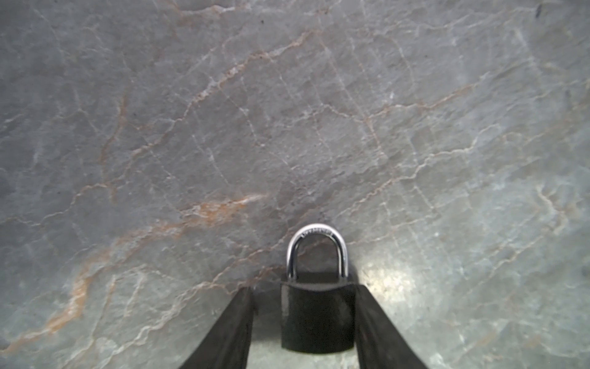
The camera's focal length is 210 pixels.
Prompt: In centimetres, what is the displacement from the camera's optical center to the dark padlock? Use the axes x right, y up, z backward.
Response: (0.7, -4.3, -8.5)

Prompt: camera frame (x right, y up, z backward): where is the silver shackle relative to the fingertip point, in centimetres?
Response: (0.9, 3.0, -0.2)

